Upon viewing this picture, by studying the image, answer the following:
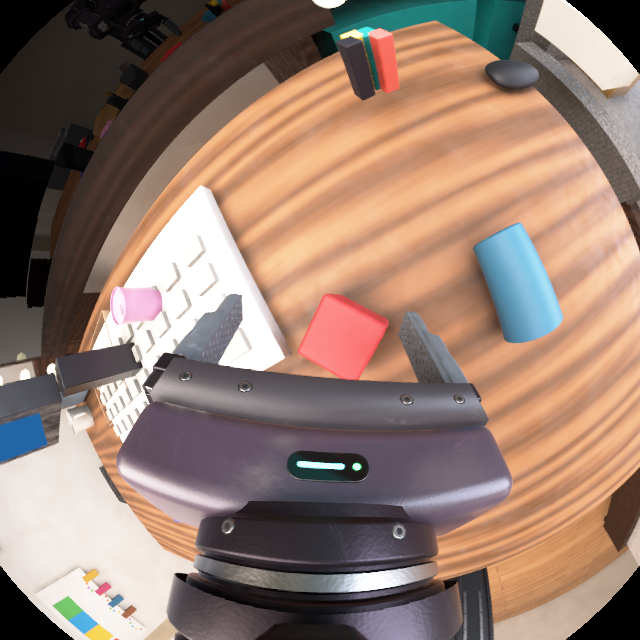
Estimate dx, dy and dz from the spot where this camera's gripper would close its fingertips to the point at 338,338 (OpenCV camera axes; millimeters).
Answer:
(13, 19, 37)

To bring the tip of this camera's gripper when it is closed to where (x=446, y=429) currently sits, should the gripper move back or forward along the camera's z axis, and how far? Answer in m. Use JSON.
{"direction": "back", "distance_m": 0.103}

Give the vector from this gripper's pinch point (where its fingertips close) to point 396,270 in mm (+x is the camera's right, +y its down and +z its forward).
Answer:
(73, -45, 64)

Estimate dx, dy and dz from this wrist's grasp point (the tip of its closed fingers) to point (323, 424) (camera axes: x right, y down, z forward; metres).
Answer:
(-0.001, 0.031, -0.103)

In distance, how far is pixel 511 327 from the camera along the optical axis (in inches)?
6.23

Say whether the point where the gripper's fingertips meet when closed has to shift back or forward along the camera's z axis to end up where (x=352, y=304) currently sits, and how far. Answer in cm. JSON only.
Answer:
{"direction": "forward", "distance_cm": 4.6}

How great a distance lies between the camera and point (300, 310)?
0.263 m

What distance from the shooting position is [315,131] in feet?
0.778

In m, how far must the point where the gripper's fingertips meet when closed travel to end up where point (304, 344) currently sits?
0.056

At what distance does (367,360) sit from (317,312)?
0.190 feet

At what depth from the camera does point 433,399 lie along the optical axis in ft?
0.234

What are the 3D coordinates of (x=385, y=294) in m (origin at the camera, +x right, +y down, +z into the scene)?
(0.065, -0.025, 0.234)

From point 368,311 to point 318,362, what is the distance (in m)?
0.064

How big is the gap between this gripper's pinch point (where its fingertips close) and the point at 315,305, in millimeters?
95

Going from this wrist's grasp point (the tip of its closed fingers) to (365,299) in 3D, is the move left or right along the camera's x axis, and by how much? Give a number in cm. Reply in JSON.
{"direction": "right", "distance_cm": 4.3}

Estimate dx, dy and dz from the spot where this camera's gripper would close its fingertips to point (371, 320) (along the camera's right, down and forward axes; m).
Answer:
(0.039, 0.004, 0.028)

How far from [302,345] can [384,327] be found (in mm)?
72

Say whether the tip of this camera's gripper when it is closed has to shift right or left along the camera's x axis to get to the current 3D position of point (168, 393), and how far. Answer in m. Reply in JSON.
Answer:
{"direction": "left", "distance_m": 0.048}

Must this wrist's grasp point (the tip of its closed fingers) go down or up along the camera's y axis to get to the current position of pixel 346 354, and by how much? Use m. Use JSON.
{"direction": "down", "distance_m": 0.032}

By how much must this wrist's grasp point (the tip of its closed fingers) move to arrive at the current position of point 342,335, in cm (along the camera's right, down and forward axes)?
(1.6, 1.6, 3.6)
